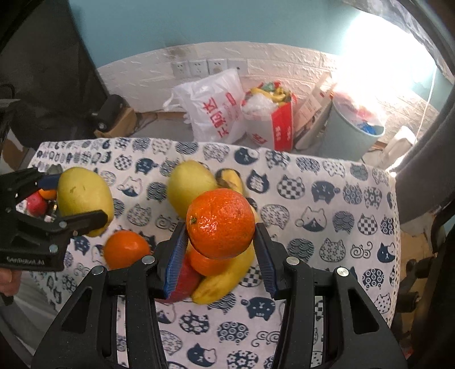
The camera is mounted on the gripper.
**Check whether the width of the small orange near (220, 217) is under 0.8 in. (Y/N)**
N

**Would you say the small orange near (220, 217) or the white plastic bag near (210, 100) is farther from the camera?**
white plastic bag

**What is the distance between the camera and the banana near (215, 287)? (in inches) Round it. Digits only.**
7

